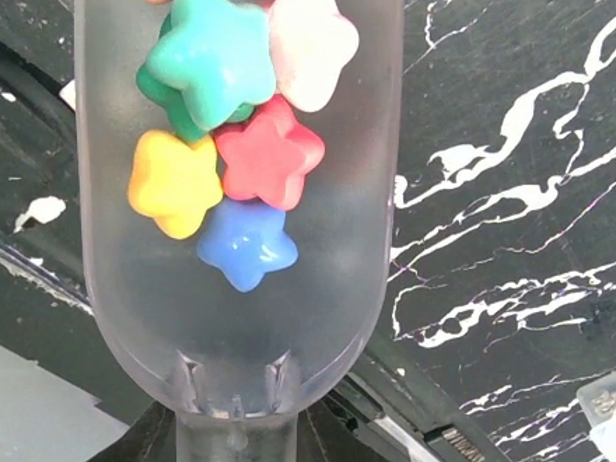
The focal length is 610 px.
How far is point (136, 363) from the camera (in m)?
0.114
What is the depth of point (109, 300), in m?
0.113
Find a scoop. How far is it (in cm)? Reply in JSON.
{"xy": [241, 318], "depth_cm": 11.1}
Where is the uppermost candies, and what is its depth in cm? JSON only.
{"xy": [220, 58], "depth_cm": 9.6}
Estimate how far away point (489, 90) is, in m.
0.236
